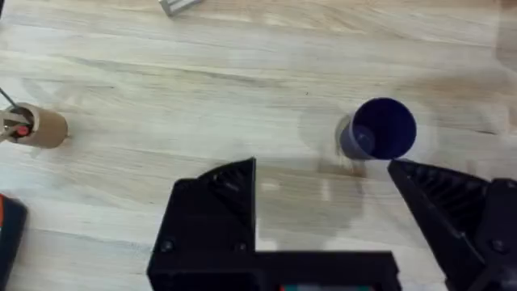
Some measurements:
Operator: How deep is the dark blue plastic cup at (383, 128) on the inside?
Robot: 4.0 inches
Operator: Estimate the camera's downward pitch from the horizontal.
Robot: 81°
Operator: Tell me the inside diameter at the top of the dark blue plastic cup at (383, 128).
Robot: 2.7 inches
